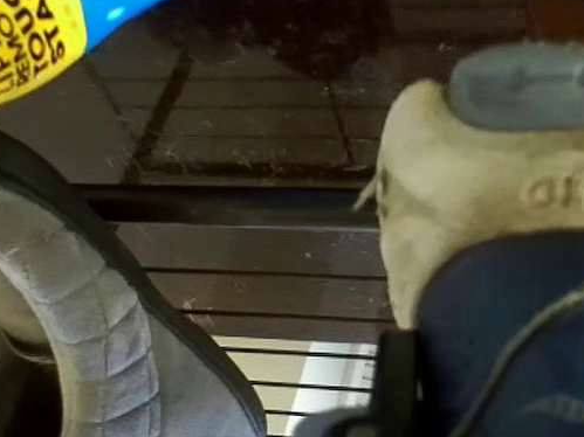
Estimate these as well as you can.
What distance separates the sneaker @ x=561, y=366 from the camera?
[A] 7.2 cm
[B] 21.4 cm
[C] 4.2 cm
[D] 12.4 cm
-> [D] 12.4 cm
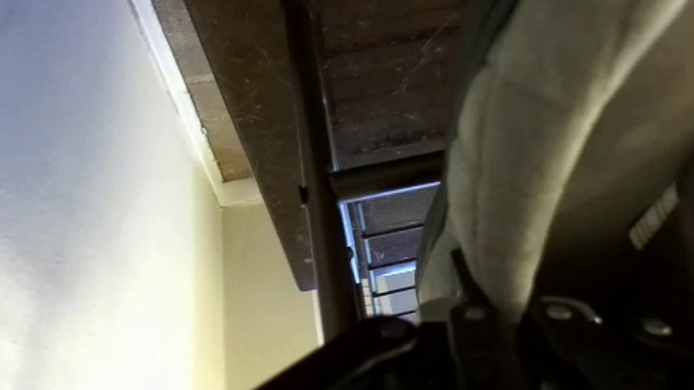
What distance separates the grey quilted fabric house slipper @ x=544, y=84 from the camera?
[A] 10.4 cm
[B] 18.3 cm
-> [A] 10.4 cm
